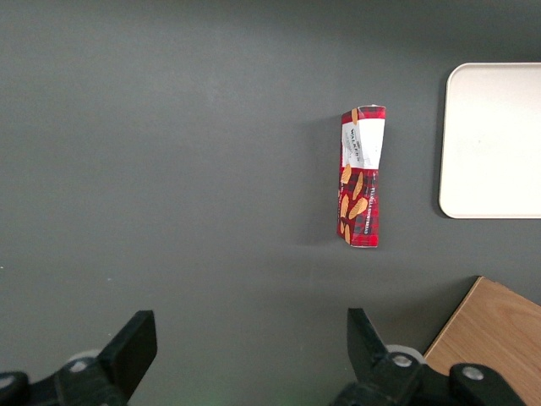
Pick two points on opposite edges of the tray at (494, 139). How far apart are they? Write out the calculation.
Physical size ≈ 26.8 cm
Edge pixels: (489, 63), (489, 218)
Size in pixels = 218 - 63 = 155 px
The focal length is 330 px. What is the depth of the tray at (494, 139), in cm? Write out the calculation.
Distance from the camera = focal length · physical size / size in pixels = 330 · 26.8 / 155 = 57.1 cm
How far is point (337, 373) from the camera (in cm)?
63.3
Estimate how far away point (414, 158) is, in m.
0.580
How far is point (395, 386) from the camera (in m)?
0.091
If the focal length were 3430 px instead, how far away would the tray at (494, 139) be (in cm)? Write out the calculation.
Distance from the camera = focal length · physical size / size in pixels = 3430 · 26.8 / 155 = 593.1 cm
